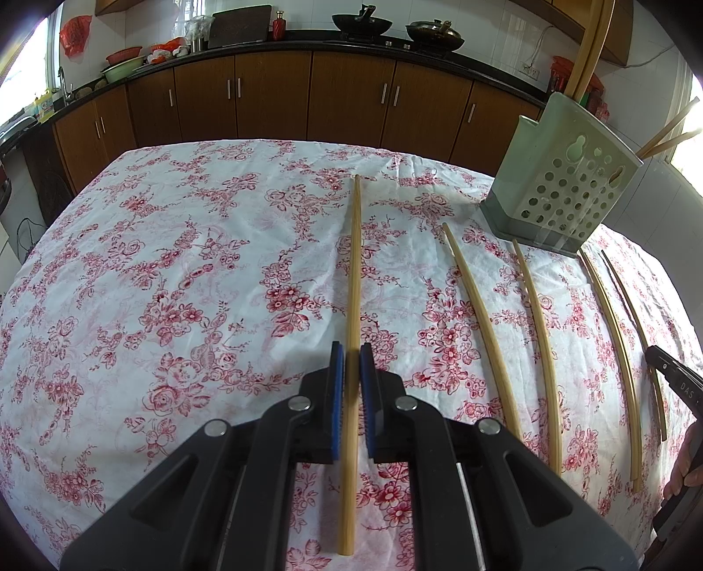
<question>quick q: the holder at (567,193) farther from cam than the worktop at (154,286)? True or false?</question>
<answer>true</answer>
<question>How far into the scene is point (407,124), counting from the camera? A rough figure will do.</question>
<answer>I'd estimate 111 cm.</answer>
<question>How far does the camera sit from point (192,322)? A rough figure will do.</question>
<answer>The camera is 13 cm from point (192,322).</answer>
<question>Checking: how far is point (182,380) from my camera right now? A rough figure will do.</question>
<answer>11 cm or so.</answer>
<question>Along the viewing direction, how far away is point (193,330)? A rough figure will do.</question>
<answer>12 cm from the camera.</answer>
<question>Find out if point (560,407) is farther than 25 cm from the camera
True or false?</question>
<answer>false</answer>
